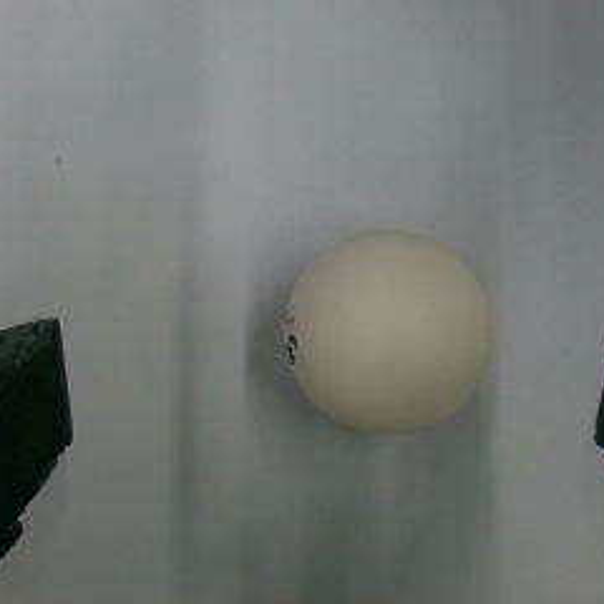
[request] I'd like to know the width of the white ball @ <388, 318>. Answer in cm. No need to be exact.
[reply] about 4 centimetres
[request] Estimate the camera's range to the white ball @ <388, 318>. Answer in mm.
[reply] about 94 millimetres
